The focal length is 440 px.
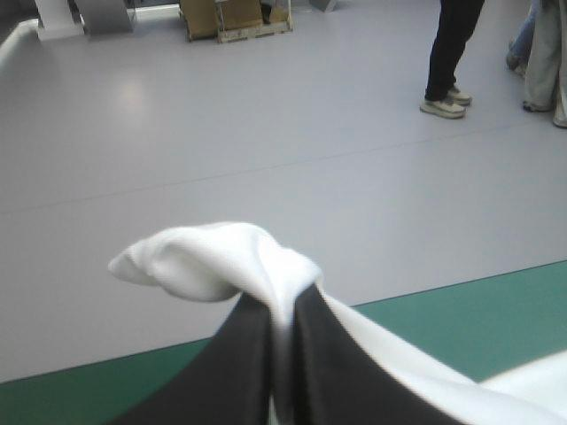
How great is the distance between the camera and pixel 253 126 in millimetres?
2715

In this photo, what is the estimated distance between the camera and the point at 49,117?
2955mm

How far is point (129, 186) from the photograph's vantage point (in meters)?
2.243

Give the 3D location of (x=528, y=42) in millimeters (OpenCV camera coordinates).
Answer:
(1724, -1035, 3076)

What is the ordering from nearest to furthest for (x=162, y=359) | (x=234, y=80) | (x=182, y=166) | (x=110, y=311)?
(x=162, y=359) < (x=110, y=311) < (x=182, y=166) < (x=234, y=80)

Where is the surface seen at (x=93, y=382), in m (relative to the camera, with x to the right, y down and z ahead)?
(-0.243, 0.251, 0.576)

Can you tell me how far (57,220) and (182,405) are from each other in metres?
2.232

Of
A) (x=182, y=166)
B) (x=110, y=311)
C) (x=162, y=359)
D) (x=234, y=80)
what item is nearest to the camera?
(x=162, y=359)

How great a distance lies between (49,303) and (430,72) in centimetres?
234.1

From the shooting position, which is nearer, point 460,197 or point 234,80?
point 460,197

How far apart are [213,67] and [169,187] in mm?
1663

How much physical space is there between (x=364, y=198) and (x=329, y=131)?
676 mm

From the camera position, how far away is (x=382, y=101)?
114.57 inches

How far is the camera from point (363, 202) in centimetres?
204.1

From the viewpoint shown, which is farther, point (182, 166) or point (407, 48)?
point (407, 48)

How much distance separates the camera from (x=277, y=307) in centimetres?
9.8

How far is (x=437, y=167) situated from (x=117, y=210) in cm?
160.0

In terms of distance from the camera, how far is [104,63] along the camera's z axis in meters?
3.786

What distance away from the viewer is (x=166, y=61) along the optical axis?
3.731 m

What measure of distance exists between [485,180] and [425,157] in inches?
12.57

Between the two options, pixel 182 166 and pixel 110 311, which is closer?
pixel 110 311

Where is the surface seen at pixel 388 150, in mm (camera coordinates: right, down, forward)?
(597, -225, 2414)

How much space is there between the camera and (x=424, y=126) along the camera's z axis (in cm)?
261.6
